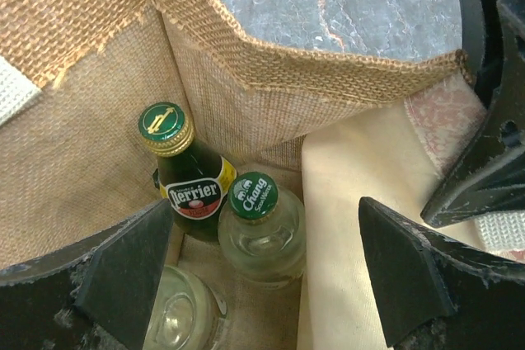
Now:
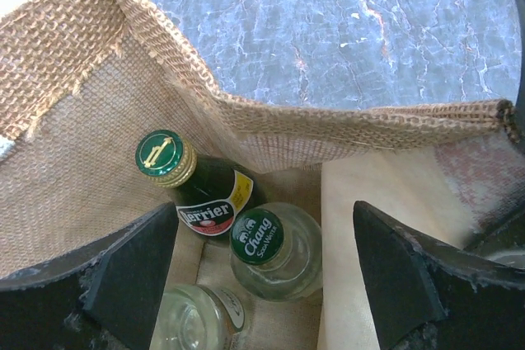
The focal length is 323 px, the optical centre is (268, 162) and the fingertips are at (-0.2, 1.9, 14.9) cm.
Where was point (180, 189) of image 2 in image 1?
[175, 162]
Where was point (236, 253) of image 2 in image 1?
[235, 209]
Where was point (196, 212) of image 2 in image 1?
[187, 190]
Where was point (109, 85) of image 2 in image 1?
[126, 51]
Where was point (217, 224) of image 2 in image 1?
[205, 205]
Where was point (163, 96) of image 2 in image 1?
[165, 75]
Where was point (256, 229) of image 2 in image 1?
[253, 188]
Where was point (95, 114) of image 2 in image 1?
[110, 78]
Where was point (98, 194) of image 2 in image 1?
[96, 167]
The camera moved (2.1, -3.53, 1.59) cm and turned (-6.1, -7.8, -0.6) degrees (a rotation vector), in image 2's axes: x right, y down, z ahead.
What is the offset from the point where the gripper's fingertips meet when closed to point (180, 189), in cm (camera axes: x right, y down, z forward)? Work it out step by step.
Match in image 1: (175, 162)
Lens distortion: small
Corrected for the turn = (175, 162) rotated by (6.1, 7.8, 0.6) degrees = (221, 127)
Shift in y = 127 - 189 = -62 px
Pixels from centre = 127 - 162 = -35 px
Depth = (focal length × move down - pixels from centre × move ahead) / shift = (323 × (-3.53) - (-35) × 1.59) / (-62) = (-1140.19 - (-55.65)) / (-62) = -1084.54 / (-62) = 17.5 cm
Right of the camera = (x - centre x) × depth / focal length = (180 - 268) × 17.5 / 323 = -4.8 cm
Down from the camera = (y - centre y) × depth / focal length = (189 - 162) × 17.5 / 323 = 1.5 cm
Offset = (right, down, depth) - fingertips = (-4.8, 1.5, 17.5) - (-0.2, 1.9, 14.9) = (-4.6, -0.4, 2.6) cm
Between the fingers? no
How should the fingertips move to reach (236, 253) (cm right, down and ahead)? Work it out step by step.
Match in image 1: (235, 209)
Lens distortion: small
Corrected for the turn = (235, 209) rotated by (6.1, 7.8, 0.6) degrees = (279, 174)
Shift in y = 174 - 253 = -79 px
Pixels from centre = 174 - 162 = 12 px
Depth = (focal length × move down - pixels from centre × move ahead) / shift = (323 × (-3.53) - 12 × 1.59) / (-79) = (-1140.19 - 19.08) / (-79) = -1159.27 / (-79) = 14.7 cm
Right of the camera = (x - centre x) × depth / focal length = (236 - 268) × 14.7 / 323 = -1.5 cm
Down from the camera = (y - centre y) × depth / focal length = (253 - 162) × 14.7 / 323 = 4.1 cm
Offset = (right, down, depth) - fingertips = (-1.5, 4.1, 14.7) - (-0.2, 1.9, 14.9) = (-1.3, 2.2, -0.2) cm
Between the fingers? maybe
